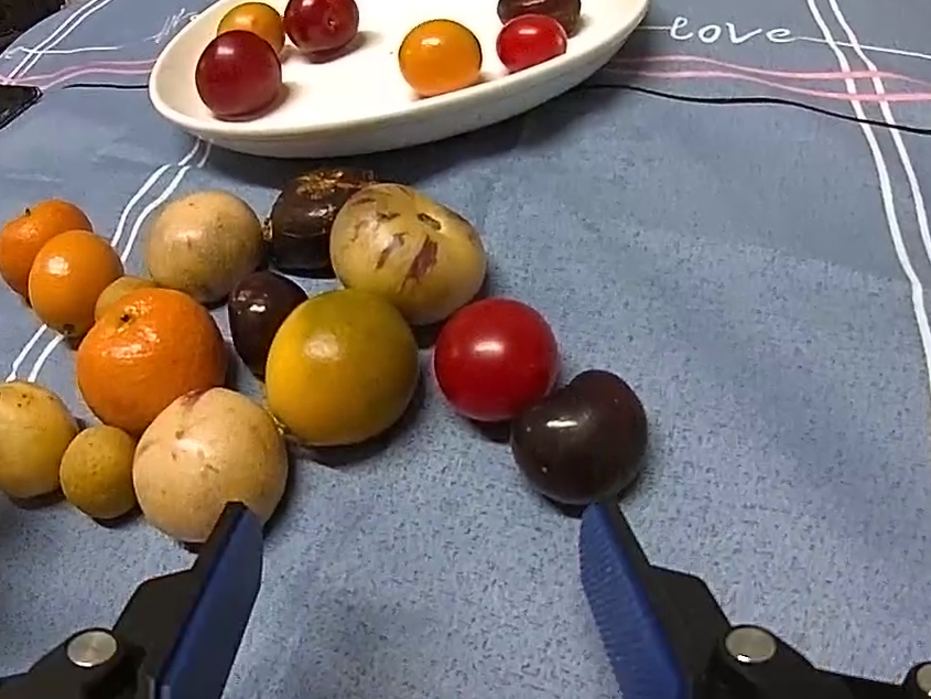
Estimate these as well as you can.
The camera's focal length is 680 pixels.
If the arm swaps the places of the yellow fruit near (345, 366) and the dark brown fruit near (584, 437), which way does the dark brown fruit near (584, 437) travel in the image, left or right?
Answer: left
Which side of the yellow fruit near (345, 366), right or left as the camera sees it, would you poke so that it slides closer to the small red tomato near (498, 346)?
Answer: left
